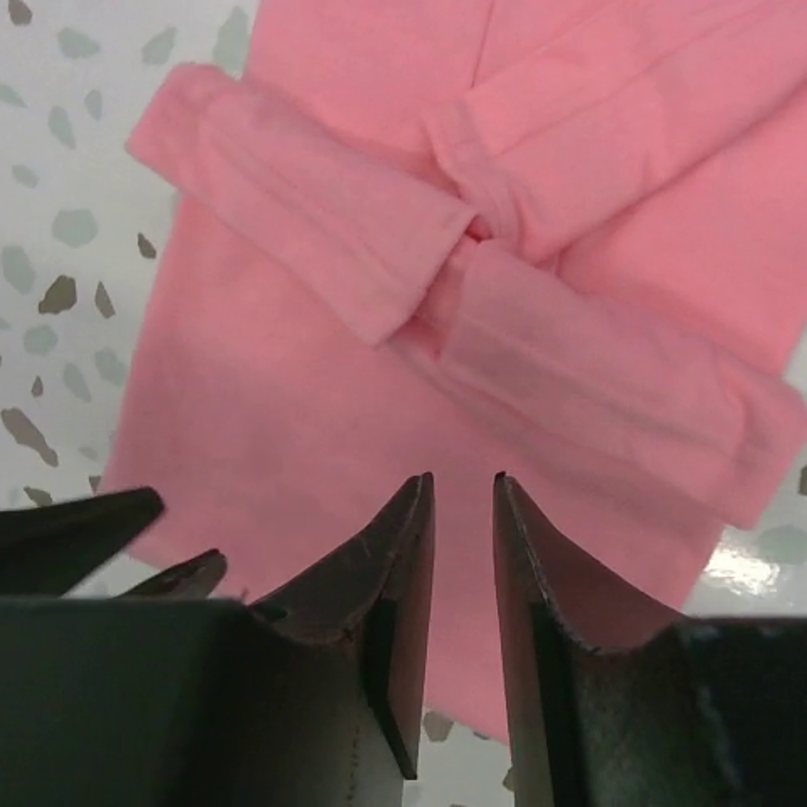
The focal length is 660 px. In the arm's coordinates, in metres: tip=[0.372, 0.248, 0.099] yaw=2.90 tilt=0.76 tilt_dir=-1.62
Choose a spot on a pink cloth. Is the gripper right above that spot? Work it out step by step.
Pink cloth: at (527, 239)
Spot straight below the gripper: (502, 438)
Offset right in the picture ≈ 0.009 m
Offset up in the picture ≈ 0.063 m
Picture right, in the arm's axes = (cos(yaw), sin(yaw)) = (cos(2.90), sin(2.90)) = (-0.971, 0.239)
Picture up, in the arm's axes = (-sin(yaw), cos(yaw)) = (-0.239, -0.971)
Move = offset right · picture right + offset up · picture up = 0.009 · (-0.971, 0.239) + 0.063 · (-0.239, -0.971) = (-0.024, -0.059) m
New position = tip + move = (0.372, 0.248) + (-0.024, -0.059) = (0.348, 0.189) m
Length of the move = √((-0.024)² + (-0.059)²) = 0.064 m
Lined up (within 0.02 m)? 0.064 ≥ 0.02, so no
